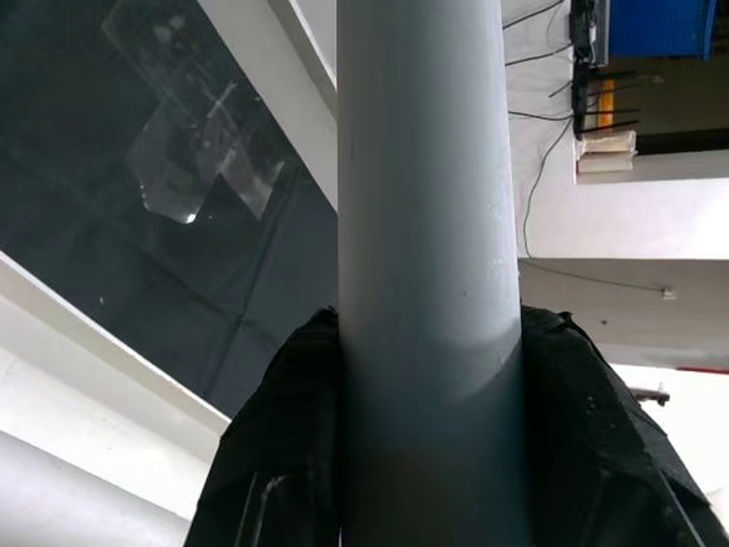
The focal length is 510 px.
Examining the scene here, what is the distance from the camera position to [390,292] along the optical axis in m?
0.074

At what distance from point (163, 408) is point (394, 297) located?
23.1 cm

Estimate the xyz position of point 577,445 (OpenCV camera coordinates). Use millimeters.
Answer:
(26, 21, 62)

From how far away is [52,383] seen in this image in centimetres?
21.3

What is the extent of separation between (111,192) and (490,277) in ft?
0.748

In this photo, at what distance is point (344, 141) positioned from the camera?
0.080 metres

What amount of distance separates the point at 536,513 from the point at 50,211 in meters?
0.227

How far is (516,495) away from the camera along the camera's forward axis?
7.3 centimetres

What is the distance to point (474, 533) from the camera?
0.071 meters

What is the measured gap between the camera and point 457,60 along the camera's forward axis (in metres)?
0.075

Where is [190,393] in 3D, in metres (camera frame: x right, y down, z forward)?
(-0.098, 0.068, 0.288)

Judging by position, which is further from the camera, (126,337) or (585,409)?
(126,337)

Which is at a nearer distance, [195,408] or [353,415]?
[353,415]

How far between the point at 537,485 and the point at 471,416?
0.015m

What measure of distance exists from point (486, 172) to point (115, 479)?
0.231 metres

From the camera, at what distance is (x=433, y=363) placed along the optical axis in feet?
0.234

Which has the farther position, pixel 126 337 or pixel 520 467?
pixel 126 337

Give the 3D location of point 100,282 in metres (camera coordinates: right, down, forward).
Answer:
(-0.125, 0.004, 0.242)

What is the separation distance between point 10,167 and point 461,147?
20.7 cm

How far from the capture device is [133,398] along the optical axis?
24.9cm

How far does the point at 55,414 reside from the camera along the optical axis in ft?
0.694
